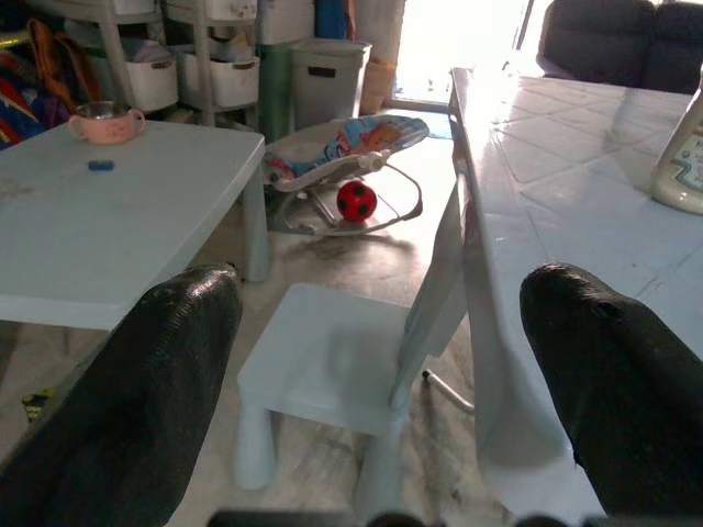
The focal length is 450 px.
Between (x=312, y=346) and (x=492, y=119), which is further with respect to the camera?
(x=312, y=346)

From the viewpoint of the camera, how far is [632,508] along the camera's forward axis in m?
0.07

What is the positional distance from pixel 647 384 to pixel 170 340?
7.0cm

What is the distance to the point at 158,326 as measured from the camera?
0.228 feet

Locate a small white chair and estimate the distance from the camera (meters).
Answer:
(331,350), 0.780 meters

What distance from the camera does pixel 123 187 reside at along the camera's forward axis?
0.83 m

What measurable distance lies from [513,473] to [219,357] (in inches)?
4.75

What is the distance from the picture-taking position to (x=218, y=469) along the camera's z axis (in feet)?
2.79

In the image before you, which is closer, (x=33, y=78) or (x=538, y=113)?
(x=538, y=113)

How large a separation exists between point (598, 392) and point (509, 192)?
0.27 metres

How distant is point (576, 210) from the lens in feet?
1.00

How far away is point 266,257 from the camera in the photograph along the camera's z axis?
1253mm

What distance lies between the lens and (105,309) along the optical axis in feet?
1.86

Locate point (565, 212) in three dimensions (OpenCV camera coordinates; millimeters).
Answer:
(140, -35, 299)

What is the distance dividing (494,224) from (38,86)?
4.322 feet

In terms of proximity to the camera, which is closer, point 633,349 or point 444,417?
point 633,349

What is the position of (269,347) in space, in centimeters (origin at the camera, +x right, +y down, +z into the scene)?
(-15.3, 14.6, 77.1)

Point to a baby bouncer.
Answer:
[339,148]

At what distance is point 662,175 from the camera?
319 millimetres

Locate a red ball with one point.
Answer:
[356,201]
